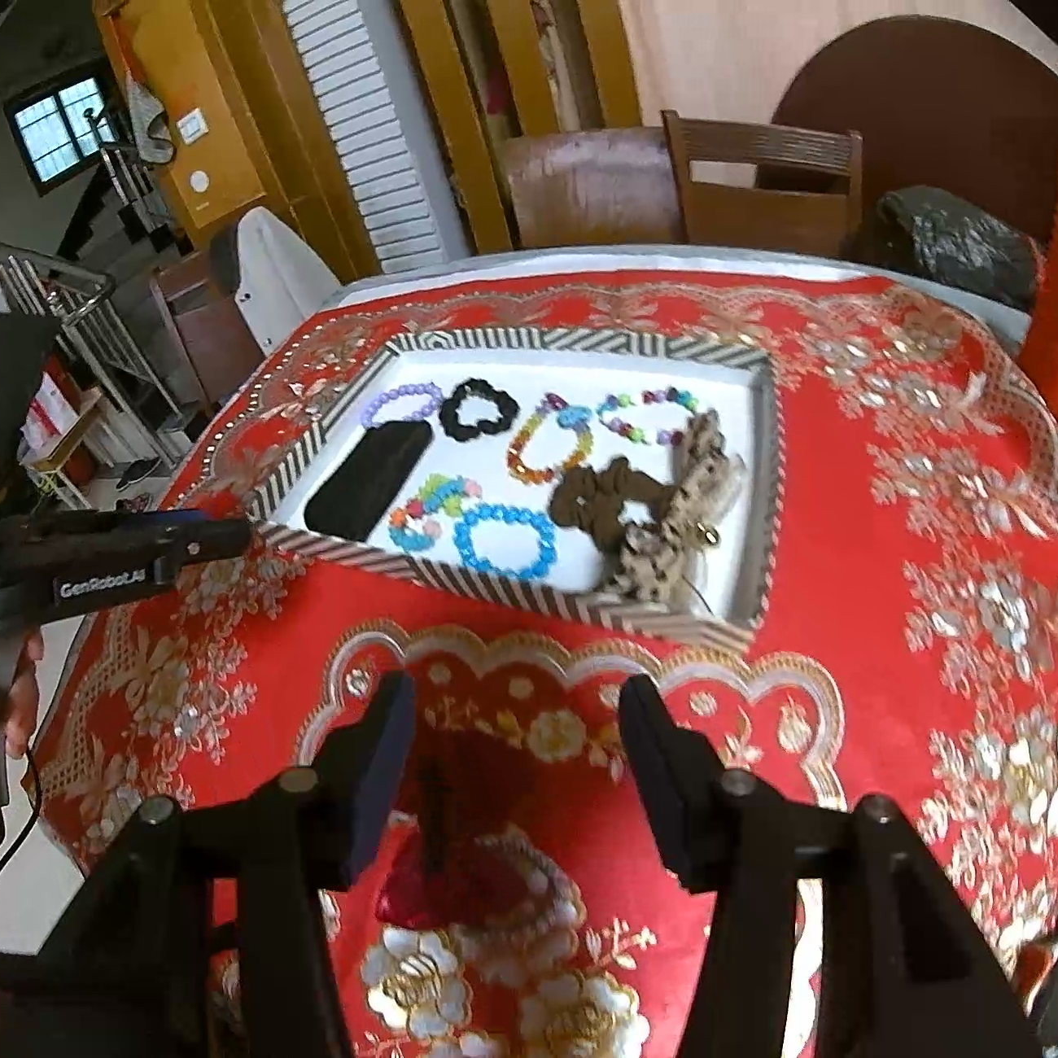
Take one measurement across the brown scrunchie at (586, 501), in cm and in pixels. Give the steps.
Real size ≈ 4.6 cm
Edges: (589, 535), (631, 467)
Apparent size = √((631 − 589)² + (535 − 467)²) = 80 px
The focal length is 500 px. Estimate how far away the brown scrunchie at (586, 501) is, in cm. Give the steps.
Distance from the camera = focal length × real size ÷ apparent size = 500 × 4.6 ÷ 80 = 28.8 cm
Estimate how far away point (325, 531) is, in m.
0.315
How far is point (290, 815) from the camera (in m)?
0.067
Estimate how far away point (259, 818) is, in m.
0.065
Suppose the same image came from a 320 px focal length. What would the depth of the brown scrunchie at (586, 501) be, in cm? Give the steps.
Distance from the camera = focal length × real size ÷ apparent size = 320 × 4.6 ÷ 80 = 18.4 cm
